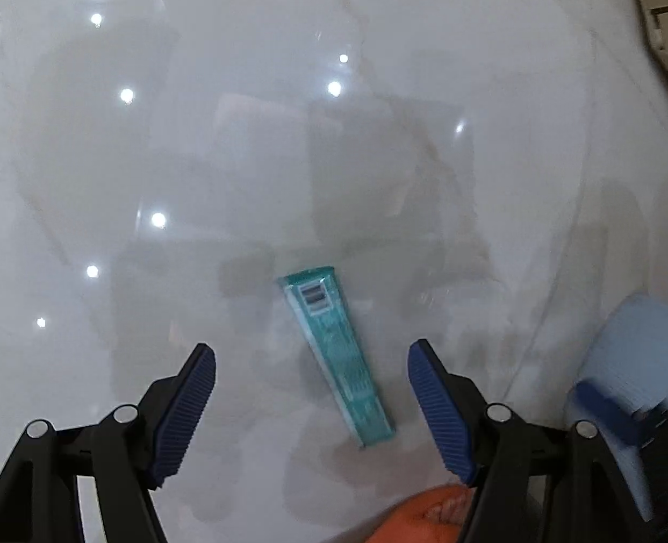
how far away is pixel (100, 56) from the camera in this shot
11.7 centimeters.

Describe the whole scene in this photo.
A slim teal packet with a barcode at one end lies on a shiny, pale marble-look surface that reflects several bright lights. Two black gripper fingers with ridged blue pads reach in from the bottom, with something orange near the right finger. Part of a light blue object shows at the right edge, and part of a beige object shows in the top right corner.

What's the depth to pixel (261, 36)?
13.5 centimeters.

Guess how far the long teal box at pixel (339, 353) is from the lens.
19.4 centimeters.

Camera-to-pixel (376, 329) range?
19.7 centimeters.

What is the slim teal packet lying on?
It is lying on a shiny, pale marble-look surface.

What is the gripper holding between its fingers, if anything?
The gripper is open and isn't holding anything.

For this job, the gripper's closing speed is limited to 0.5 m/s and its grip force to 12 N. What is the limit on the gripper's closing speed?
The closing speed is limited to 0.5 m/s.

